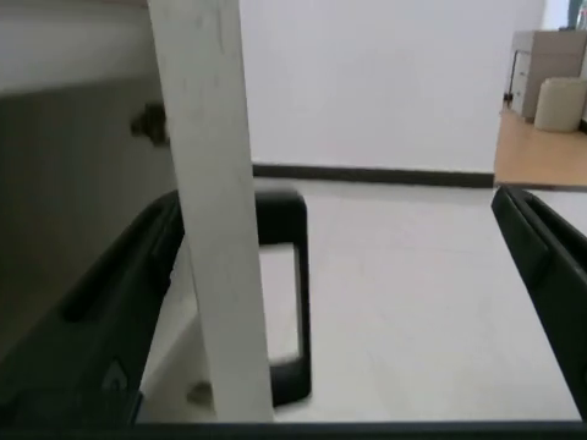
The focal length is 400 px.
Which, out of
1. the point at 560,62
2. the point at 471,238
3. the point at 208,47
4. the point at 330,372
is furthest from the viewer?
the point at 560,62

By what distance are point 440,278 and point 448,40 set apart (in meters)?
1.128

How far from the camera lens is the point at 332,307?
3.531ft

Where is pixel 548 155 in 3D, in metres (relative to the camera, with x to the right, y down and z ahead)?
(1.442, -0.364, 2.170)

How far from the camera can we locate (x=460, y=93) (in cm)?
178.9

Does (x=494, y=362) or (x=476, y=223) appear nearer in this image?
(x=494, y=362)

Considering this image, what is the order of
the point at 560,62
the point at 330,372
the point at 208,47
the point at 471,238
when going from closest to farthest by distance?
the point at 208,47 < the point at 330,372 < the point at 471,238 < the point at 560,62

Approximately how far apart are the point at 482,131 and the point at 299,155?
2.936ft

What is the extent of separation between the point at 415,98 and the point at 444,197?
1.593 ft

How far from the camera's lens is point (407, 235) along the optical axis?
142.0 cm

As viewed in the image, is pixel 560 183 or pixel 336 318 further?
pixel 560 183

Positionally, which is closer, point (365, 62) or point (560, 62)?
point (365, 62)

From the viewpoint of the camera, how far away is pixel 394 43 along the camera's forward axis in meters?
1.763

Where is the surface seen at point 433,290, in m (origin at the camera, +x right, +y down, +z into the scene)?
(0.401, 0.202, 1.120)

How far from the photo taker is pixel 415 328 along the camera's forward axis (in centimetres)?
99.1

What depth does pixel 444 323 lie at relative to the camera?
3.284ft

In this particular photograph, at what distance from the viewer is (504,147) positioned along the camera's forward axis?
7.736ft

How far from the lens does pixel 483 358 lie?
2.898 ft

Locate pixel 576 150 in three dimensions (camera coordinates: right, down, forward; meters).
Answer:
(1.655, -0.405, 2.229)

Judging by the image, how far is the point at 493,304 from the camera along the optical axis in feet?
3.439

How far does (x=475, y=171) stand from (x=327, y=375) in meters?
1.453

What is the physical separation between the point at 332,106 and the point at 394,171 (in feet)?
1.458

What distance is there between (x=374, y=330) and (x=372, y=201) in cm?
86.6
